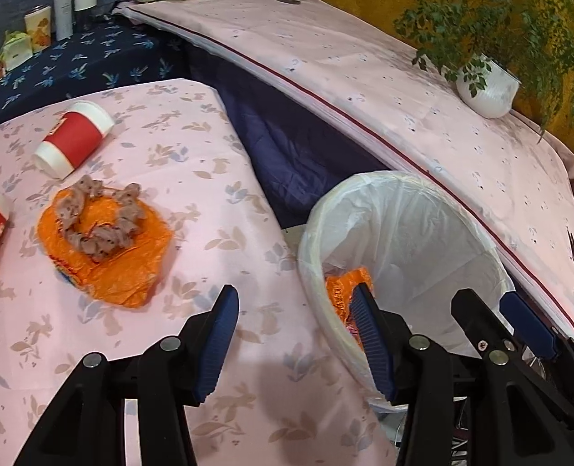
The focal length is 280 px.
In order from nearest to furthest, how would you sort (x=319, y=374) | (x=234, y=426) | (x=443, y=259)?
(x=234, y=426), (x=319, y=374), (x=443, y=259)

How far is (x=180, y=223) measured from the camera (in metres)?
0.229

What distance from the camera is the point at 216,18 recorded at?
47.9 centimetres

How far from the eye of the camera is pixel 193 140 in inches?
11.16

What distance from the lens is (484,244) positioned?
0.931ft

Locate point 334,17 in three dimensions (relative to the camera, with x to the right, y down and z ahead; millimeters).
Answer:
(154, -715, 720)

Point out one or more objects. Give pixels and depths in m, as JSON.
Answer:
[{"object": "red-and-white paper cup", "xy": [73, 139], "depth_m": 0.215}, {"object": "brownish scrunchie", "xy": [99, 219], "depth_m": 0.187}, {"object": "bench", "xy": [184, 139], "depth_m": 0.283}, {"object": "bin", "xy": [407, 212], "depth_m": 0.345}]

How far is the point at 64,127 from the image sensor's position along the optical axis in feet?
0.687

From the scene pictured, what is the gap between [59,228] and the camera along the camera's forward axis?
17.3cm

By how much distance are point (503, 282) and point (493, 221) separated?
7.9 centimetres

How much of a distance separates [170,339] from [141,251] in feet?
0.413

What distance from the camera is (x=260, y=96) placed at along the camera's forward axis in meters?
0.589

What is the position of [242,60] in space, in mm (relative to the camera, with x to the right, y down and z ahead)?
(-74, -280, 389)

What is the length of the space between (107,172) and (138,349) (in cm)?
18.1

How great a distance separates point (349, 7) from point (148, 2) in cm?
73.4

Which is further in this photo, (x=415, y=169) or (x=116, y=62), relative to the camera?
(x=116, y=62)

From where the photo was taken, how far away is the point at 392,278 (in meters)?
0.422

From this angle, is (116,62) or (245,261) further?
(116,62)
